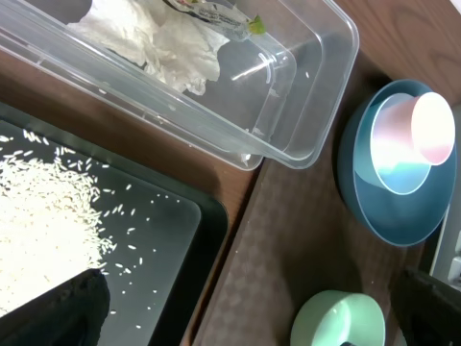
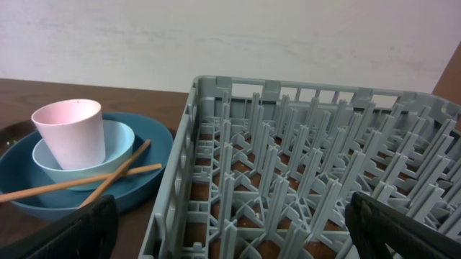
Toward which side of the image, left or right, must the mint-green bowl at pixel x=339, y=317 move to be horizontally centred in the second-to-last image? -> left
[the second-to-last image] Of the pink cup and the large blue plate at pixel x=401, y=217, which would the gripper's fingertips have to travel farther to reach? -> the large blue plate
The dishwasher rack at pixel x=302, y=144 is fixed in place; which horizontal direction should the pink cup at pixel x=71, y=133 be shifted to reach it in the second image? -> right
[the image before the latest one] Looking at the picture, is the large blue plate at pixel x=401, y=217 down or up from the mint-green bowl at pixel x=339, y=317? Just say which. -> up
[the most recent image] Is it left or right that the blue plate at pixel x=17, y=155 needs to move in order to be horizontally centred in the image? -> right
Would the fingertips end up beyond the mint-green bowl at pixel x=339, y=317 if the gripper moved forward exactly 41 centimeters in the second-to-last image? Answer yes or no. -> yes
